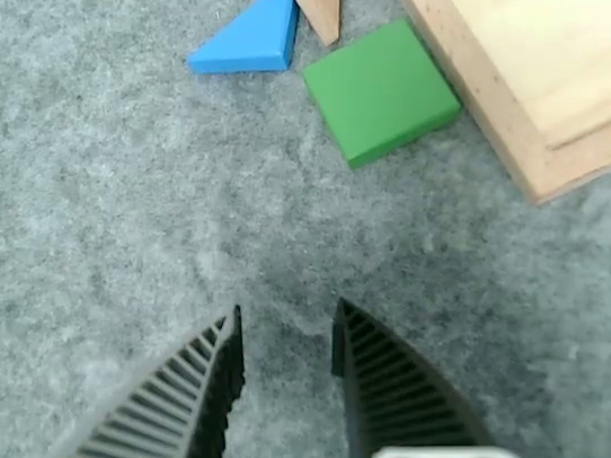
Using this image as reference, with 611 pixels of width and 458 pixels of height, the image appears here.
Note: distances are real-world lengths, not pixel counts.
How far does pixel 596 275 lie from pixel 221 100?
118 millimetres

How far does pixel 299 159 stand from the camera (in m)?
0.16

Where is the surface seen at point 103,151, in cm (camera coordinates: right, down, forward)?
(-6.7, -2.6, 16.7)

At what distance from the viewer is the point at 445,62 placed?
0.481 feet

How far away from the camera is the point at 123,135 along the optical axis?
16.7 cm

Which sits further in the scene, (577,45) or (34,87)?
(34,87)

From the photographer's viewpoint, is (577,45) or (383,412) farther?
(577,45)

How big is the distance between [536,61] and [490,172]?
0.103 ft

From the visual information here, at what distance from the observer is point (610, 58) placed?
0.14 metres

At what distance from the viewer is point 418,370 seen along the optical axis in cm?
9.9

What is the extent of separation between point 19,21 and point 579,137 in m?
0.20

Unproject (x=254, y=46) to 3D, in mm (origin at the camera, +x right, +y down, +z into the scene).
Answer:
(-16, -57, 161)

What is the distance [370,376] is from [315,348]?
0.147 ft

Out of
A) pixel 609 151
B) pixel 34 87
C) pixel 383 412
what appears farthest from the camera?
pixel 34 87

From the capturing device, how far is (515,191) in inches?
5.58

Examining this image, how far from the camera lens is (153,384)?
97 mm

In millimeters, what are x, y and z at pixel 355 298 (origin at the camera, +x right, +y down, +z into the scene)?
(14, 19, 143)

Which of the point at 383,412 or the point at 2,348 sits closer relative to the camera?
the point at 383,412

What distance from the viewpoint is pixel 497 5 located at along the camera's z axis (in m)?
0.14

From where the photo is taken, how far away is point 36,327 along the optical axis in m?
0.16

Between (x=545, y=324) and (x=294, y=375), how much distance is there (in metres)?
0.07

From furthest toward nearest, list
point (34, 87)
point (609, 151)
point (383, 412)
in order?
point (34, 87) > point (609, 151) > point (383, 412)

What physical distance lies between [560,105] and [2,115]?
0.587 feet
